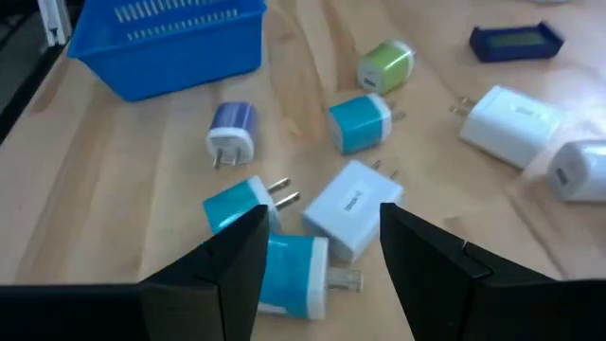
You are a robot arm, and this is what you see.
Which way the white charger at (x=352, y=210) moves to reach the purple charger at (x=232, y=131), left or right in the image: left.
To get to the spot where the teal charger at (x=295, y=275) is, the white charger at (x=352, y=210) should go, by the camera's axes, 29 millimeters to the left, 26 millimeters down and 23 millimeters back.
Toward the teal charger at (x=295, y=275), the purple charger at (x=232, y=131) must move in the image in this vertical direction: down.
